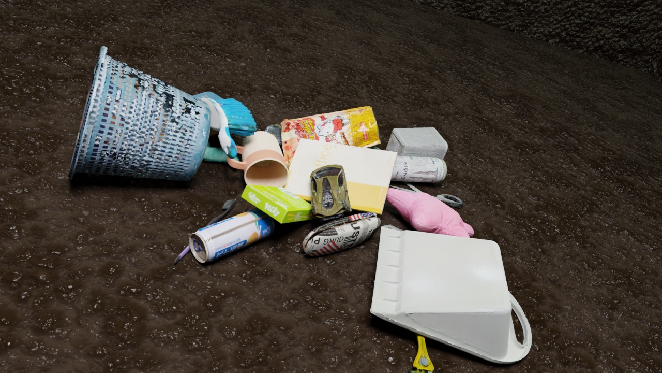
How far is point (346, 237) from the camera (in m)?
0.811
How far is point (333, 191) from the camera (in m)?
0.854
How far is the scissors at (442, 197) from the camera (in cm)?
106.4
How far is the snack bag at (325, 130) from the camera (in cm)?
102.6
